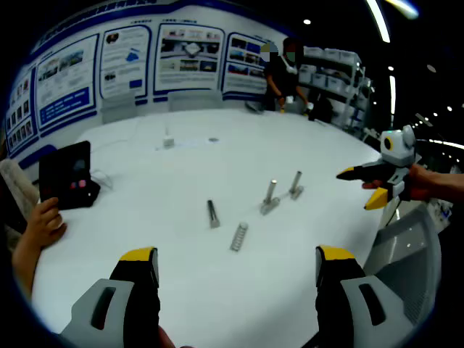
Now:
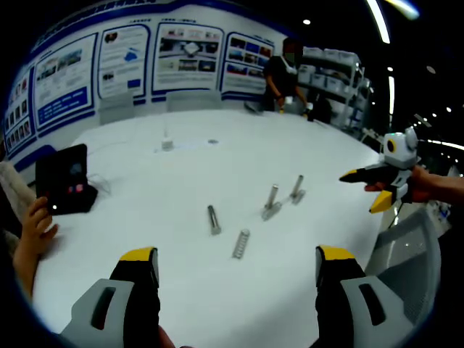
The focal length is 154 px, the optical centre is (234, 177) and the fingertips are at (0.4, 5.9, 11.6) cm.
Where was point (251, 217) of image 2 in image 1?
[249, 211]
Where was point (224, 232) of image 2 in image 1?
[222, 225]
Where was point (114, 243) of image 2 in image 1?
[114, 238]
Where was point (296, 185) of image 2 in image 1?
[295, 181]
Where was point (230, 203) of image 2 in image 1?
[229, 198]
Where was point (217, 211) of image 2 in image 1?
[216, 205]
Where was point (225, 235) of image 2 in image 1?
[223, 229]
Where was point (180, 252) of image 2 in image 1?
[180, 246]
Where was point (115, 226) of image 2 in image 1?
[116, 221]
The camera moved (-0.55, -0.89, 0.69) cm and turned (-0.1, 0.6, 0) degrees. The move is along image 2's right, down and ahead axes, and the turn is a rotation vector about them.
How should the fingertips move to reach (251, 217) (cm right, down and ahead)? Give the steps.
Match in image 1: (249, 211)
Lens distortion: small
With the camera's turn undone = (249, 211) rotated by (0.1, -0.6, 0) degrees = (247, 211)
Parallax in y = 211 - 217 = -6 px, too small to triangulate
Estimated depth ≈ 28.7 cm
Right of the camera = (x - centre x) * depth / focal length = (251 - 234) * 28.7 / 154 = 3.2 cm
Down from the camera = (y - centre y) * depth / focal length = (217 - 177) * 28.7 / 154 = 7.5 cm
Offset = (right, down, depth) - fingertips = (3.2, 7.5, 28.7) - (0.4, 5.9, 11.6) = (2.8, 1.6, 17.1) cm
Between the fingers? no
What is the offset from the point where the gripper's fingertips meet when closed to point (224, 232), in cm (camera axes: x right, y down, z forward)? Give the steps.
Match in image 1: (222, 225)
Lens distortion: small
With the camera's turn undone = (222, 225) rotated by (0.1, -0.6, 0) degrees = (220, 225)
Parallax in y = 225 - 232 = -7 px, too small to triangulate
Estimated depth ≈ 25.0 cm
Right of the camera ≈ -1.7 cm
Down from the camera ≈ 9.3 cm
Offset = (right, down, depth) - fingertips = (-1.7, 9.3, 25.0) - (0.4, 5.9, 11.6) = (-2.1, 3.4, 13.4) cm
Between the fingers? no
